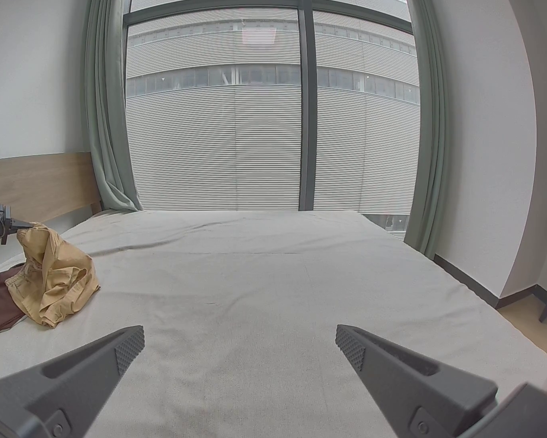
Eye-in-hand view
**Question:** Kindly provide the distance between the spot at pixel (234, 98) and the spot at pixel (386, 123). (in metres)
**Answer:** 1.2 metres

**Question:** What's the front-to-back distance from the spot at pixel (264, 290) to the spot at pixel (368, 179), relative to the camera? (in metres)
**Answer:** 1.0 metres

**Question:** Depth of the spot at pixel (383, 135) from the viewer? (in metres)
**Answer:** 1.5 metres

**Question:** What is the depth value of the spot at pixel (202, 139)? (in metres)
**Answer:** 1.4 metres

